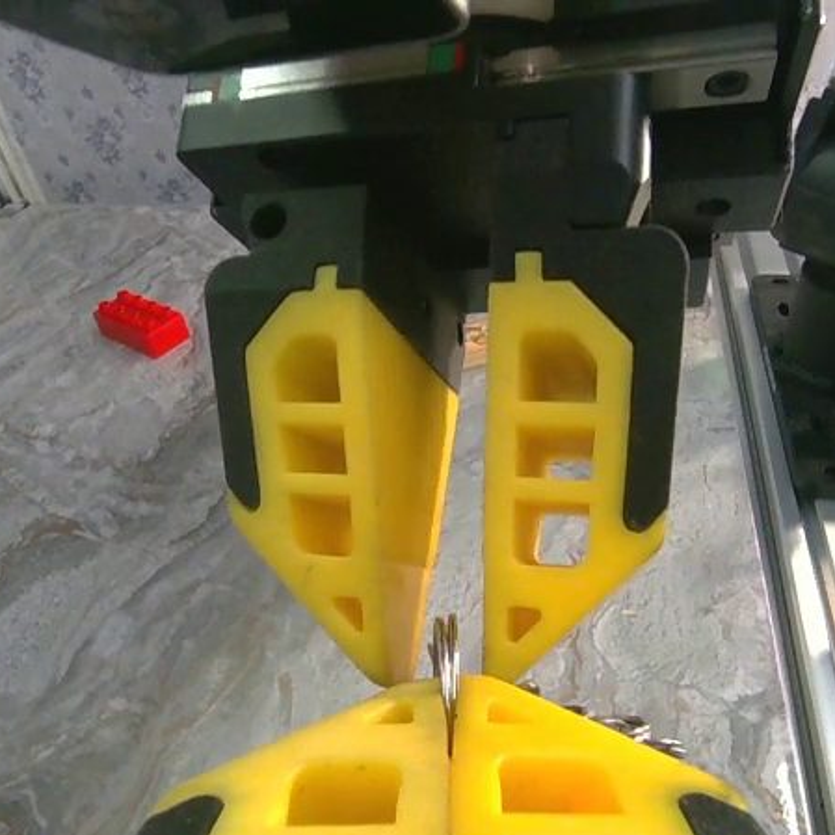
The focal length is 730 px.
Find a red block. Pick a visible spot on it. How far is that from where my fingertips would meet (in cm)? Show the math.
Where the fingertips would meet: pixel (445, 722), depth ≈ 9.3 cm
Red block: pixel (131, 320), depth ≈ 49.4 cm
Forward = object depth - fingertip depth = 49.4 - 9.3 = 40.1 cm
Right of the fingertips ≈ -20.8 cm
Down from the fingertips ≈ -12.1 cm
Distance = √(forward² + right² + down²) = √(40.1² + (-20.8)² + (-12.1)²) = 46.8 cm
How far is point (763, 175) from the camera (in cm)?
11.2
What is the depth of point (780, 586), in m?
0.320
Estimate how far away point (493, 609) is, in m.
0.106
